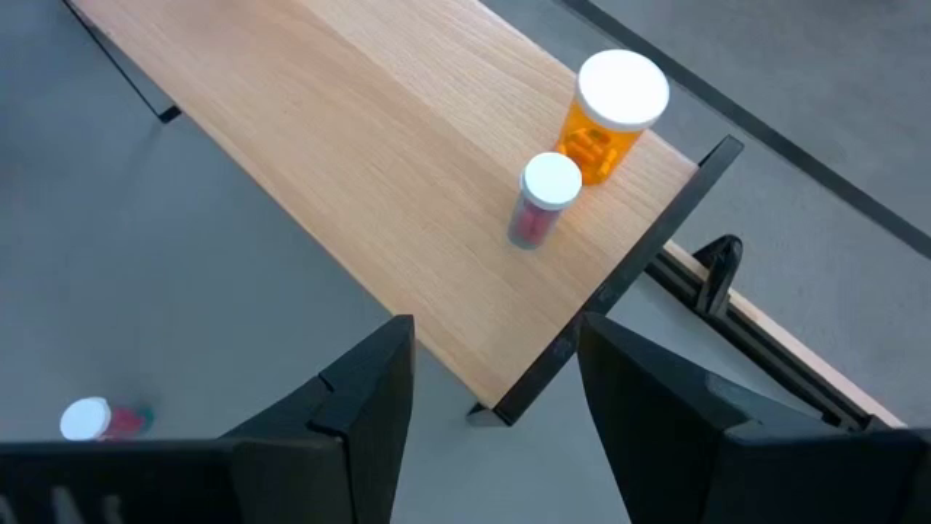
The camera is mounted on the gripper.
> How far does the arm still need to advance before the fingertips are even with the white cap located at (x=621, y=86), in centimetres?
Looks like 14.5 centimetres.
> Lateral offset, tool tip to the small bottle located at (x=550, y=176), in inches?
1.2 inches right, roughly.
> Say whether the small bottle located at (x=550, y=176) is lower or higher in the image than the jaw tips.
In the image, the small bottle located at (x=550, y=176) appears higher than the jaw tips.
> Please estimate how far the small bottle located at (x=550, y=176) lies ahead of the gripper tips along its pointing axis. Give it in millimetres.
117 millimetres forward.
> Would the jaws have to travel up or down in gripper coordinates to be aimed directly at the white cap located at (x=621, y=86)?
You'd move up.
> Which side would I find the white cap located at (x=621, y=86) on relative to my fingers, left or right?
My answer: right.
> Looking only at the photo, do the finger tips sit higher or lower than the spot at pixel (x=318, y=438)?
In the photo, the finger tips appear higher than the spot at pixel (x=318, y=438).
